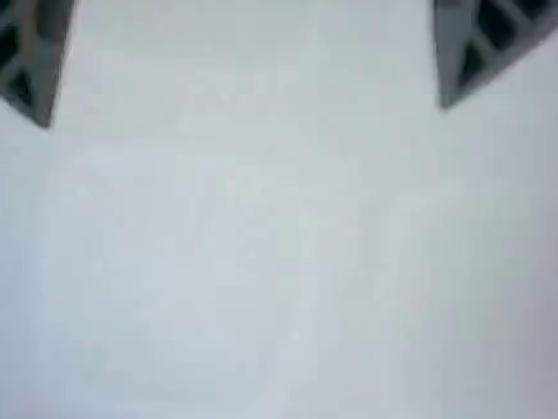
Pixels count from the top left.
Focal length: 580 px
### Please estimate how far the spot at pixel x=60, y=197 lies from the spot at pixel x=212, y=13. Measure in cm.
My estimate is 9.0 cm.

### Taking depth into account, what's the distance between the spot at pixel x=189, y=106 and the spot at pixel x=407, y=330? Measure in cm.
Roughly 11.8 cm.

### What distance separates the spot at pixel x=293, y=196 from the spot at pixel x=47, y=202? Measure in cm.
It's about 9.5 cm.

